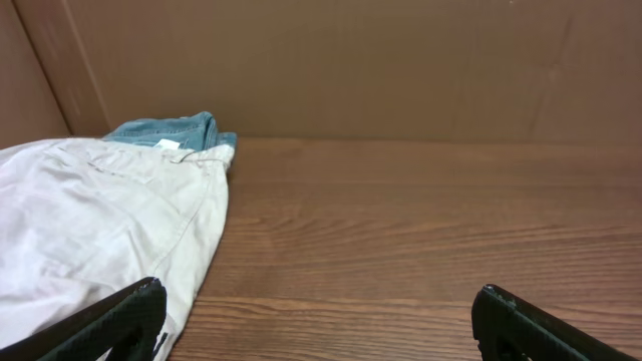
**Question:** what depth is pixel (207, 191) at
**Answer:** 0.412 metres.

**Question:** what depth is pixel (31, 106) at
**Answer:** 0.595 metres.

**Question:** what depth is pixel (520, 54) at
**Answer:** 0.539 metres.

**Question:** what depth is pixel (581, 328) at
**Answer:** 0.277 metres.

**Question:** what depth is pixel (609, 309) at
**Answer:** 0.293 metres.

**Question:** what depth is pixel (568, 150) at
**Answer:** 0.590 metres.

